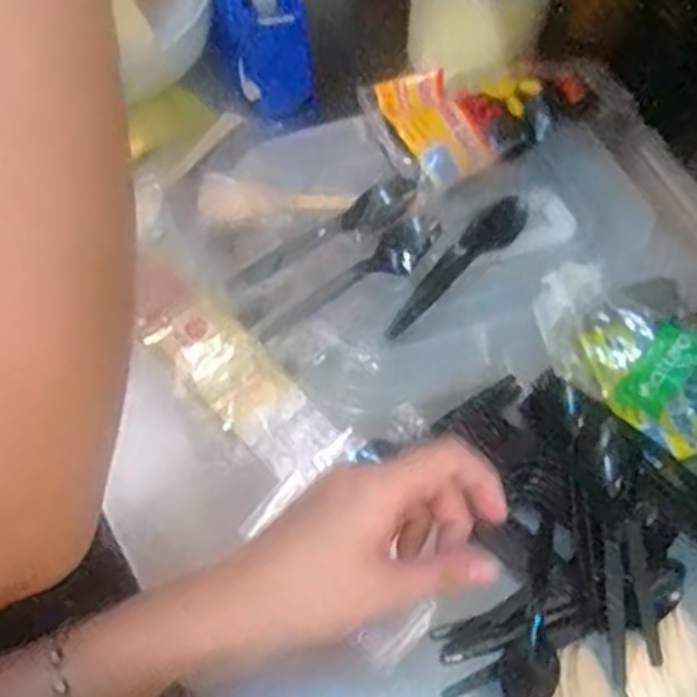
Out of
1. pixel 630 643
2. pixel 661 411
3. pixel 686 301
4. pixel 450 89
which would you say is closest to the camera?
pixel 630 643

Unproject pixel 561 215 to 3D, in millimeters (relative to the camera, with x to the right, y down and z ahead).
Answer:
(152, -93, 593)

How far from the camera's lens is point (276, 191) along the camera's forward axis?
0.596m

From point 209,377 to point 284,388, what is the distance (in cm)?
4.7

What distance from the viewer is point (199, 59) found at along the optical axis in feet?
2.201

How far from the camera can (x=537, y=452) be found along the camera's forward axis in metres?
0.479

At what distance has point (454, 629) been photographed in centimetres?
44.2

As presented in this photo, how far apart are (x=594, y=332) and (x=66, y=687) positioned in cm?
37.7

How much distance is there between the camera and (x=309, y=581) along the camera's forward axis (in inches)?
12.77

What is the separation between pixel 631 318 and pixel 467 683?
260 millimetres

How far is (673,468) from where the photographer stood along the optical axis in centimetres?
49.4

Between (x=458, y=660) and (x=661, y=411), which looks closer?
(x=458, y=660)

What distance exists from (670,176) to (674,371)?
0.184 m

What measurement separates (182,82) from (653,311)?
15.65 inches

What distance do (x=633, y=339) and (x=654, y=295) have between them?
45mm

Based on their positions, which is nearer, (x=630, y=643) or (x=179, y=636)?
(x=179, y=636)

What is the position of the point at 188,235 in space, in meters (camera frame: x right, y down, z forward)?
(-0.113, -0.079, 0.590)

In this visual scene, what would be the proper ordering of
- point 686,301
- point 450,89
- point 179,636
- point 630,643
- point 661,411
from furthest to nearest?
point 450,89 → point 686,301 → point 661,411 → point 630,643 → point 179,636

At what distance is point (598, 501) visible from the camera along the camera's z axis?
462mm

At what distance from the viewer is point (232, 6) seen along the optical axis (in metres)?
0.665

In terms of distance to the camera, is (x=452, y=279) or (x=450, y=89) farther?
(x=450, y=89)

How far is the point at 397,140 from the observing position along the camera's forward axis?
2.024ft

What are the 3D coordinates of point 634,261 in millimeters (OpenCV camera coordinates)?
(202, -60, 583)
